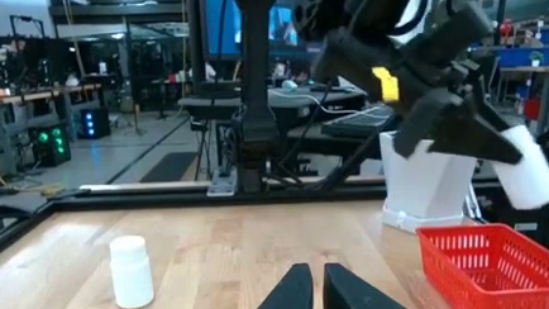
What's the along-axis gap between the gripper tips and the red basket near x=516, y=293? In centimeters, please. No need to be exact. 22
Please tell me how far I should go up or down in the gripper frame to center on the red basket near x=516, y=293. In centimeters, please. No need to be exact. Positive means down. 14
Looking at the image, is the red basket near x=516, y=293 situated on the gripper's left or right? right
